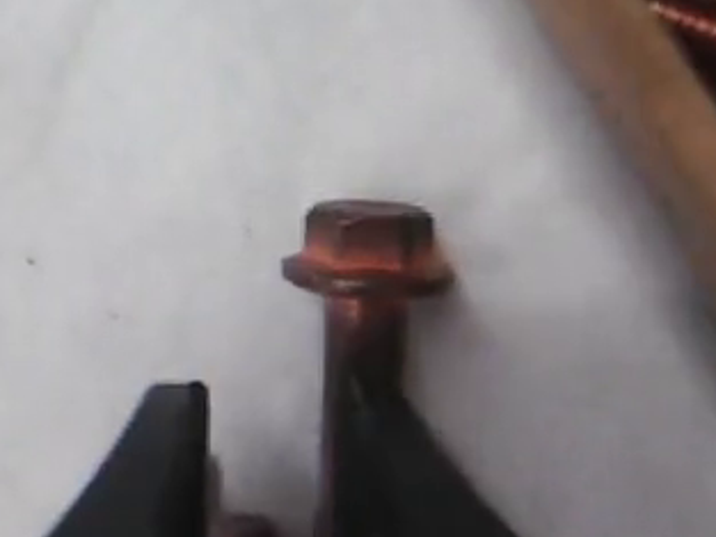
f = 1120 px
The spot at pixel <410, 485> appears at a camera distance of 3.6 in.
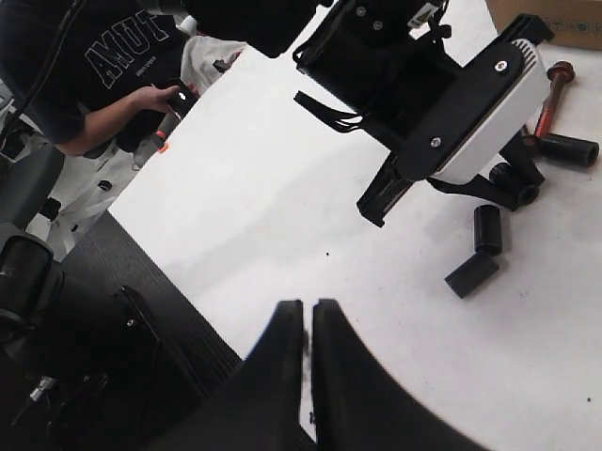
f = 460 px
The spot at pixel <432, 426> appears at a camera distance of 2.6 in.
